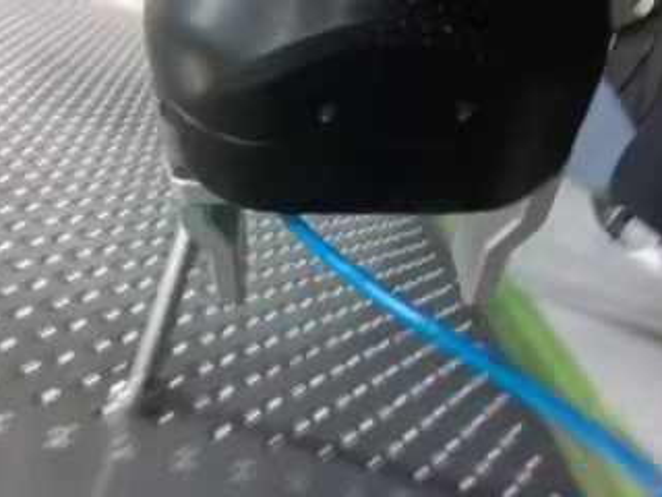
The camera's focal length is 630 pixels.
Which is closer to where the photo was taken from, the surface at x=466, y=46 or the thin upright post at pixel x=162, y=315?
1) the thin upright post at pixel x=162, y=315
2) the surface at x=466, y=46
2
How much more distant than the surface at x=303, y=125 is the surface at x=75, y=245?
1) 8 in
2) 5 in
1
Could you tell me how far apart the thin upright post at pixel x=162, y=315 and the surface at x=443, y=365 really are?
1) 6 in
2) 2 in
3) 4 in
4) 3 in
1
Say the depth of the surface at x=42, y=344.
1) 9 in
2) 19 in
1
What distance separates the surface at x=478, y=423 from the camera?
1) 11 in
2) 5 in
1
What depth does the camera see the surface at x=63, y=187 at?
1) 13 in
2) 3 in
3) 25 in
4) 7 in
1
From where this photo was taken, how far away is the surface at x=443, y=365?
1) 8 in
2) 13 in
2
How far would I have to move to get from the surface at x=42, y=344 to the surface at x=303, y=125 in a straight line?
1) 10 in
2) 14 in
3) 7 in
3
